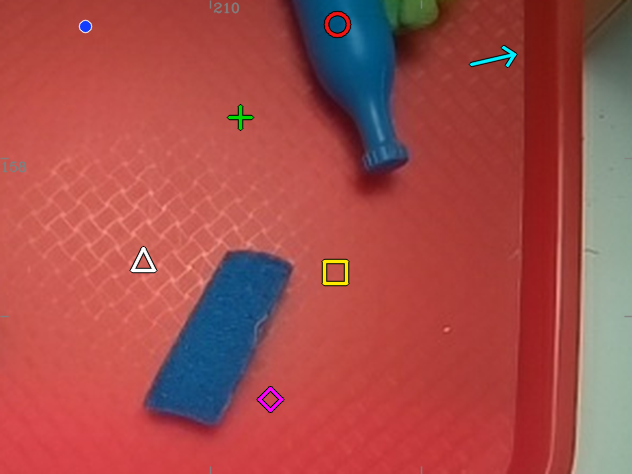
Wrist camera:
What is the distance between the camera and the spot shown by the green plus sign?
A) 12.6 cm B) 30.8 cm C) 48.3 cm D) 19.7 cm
B)
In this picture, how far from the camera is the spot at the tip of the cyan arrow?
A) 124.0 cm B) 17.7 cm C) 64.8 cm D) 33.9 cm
D)
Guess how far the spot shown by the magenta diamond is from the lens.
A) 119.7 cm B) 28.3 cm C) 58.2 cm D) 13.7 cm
B)
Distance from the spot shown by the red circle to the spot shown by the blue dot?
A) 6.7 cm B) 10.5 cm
B)
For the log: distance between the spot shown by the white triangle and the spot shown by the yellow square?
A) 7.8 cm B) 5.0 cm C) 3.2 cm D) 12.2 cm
A)
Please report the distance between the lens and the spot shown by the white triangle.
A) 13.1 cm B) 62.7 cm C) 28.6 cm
C)
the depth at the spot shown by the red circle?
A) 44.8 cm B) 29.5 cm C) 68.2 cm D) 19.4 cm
B)
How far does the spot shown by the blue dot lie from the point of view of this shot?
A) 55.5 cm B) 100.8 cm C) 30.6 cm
C)
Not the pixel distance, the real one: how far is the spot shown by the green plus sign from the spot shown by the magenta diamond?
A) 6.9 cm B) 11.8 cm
B)
